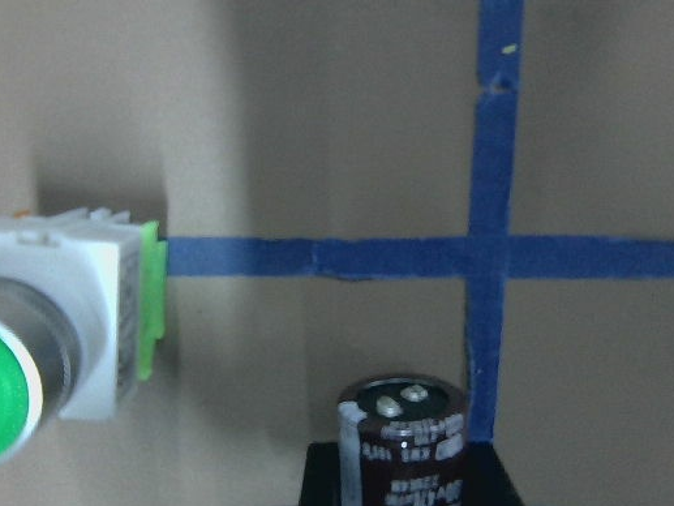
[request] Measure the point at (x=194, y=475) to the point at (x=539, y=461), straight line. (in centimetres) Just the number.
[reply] 9.2
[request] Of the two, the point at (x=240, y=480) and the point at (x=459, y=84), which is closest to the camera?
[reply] point at (x=459, y=84)
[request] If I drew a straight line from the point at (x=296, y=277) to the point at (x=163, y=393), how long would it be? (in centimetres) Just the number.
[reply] 4.6
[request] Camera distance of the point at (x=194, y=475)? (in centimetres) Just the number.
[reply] 16.0
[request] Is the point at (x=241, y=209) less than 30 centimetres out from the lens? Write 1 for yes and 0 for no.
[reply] 1
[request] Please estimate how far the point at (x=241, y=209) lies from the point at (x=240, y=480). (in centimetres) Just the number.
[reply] 7.3
